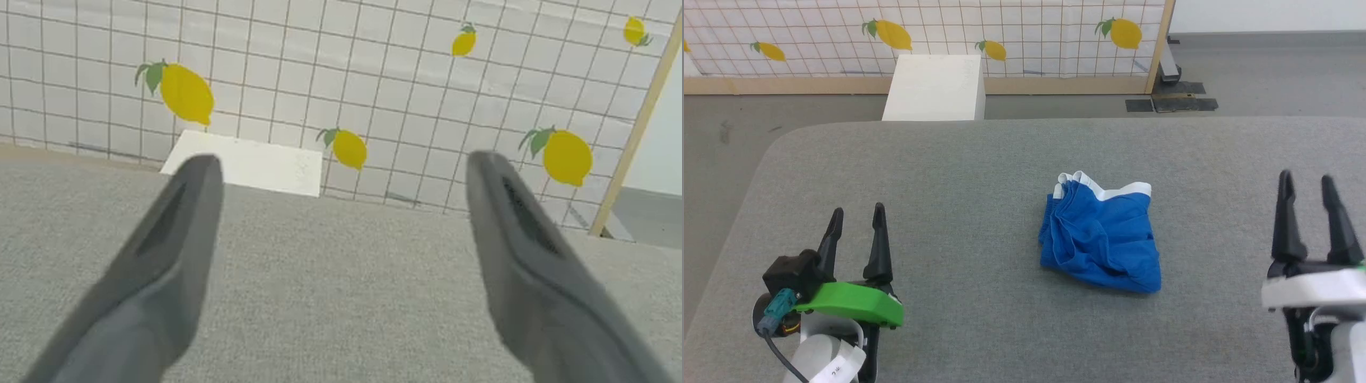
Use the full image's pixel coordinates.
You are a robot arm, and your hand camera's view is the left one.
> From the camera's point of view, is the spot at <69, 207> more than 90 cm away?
Nope.
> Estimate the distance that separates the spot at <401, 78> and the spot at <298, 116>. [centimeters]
Straight line: 16.7 cm.
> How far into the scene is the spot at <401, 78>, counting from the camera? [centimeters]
92.4 cm.
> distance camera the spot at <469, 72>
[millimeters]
About 917 mm from the camera.
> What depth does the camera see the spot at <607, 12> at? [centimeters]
It's roughly 87.2 cm from the lens.
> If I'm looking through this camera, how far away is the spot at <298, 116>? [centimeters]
Looks like 95.5 cm.
